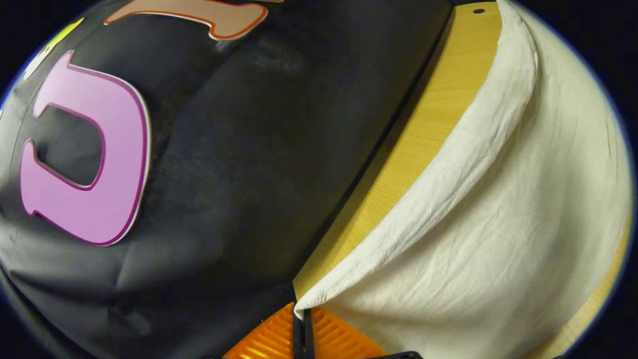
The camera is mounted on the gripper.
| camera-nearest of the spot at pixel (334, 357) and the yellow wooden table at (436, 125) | The spot at pixel (334, 357). |
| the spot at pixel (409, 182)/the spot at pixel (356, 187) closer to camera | The spot at pixel (409, 182). |
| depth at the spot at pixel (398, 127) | 0.422 m. |
